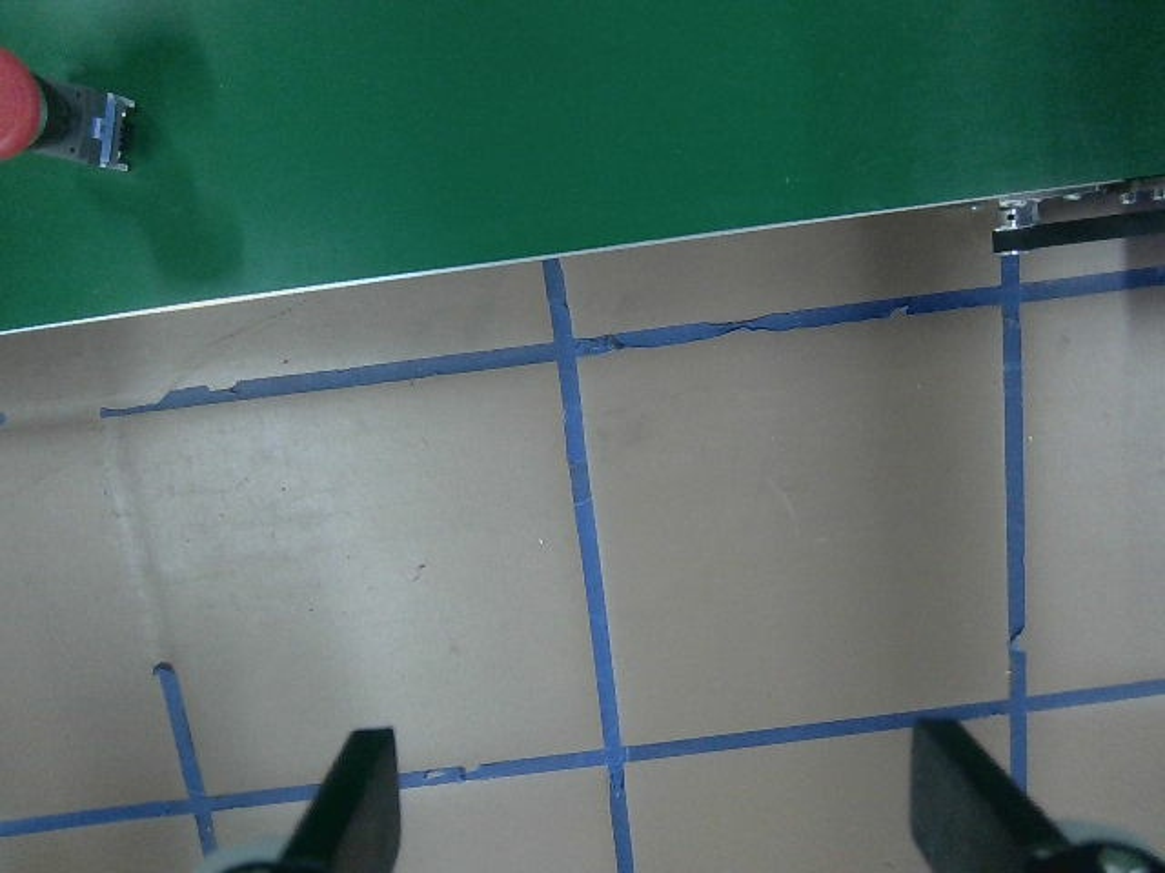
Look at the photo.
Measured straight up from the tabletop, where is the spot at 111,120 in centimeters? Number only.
8.6
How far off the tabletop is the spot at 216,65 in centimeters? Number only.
7.4
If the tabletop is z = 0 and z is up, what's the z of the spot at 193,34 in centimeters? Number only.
7.4
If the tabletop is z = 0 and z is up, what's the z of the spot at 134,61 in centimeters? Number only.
7.4
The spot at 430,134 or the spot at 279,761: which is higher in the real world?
spot at 430,134
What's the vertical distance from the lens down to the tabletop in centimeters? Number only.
44.9
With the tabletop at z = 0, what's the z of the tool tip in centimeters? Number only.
30.4
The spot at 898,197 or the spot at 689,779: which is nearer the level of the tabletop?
spot at 689,779
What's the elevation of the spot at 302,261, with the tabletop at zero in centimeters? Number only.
7.5
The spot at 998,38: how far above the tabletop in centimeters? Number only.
7.3
